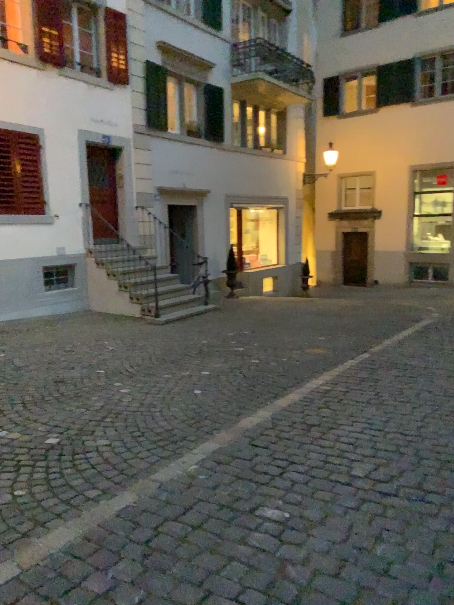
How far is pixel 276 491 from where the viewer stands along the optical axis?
9.39ft

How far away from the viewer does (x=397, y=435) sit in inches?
145

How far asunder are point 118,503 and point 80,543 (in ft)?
1.25

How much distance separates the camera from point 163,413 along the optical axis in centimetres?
425

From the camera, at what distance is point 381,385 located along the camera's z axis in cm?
498

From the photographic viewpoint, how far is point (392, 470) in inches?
122

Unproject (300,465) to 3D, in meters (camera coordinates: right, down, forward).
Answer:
(0.48, 1.09, 3.21)

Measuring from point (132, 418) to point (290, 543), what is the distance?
2.07 meters

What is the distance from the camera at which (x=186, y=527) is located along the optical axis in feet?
8.20

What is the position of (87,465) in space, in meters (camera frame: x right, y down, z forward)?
(-0.89, 1.09, 3.20)

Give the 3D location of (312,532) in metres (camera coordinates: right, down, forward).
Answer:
(0.42, 1.16, 2.44)

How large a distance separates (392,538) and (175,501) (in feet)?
3.75

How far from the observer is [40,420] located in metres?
3.98

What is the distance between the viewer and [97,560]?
7.36 feet

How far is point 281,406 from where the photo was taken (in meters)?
4.43
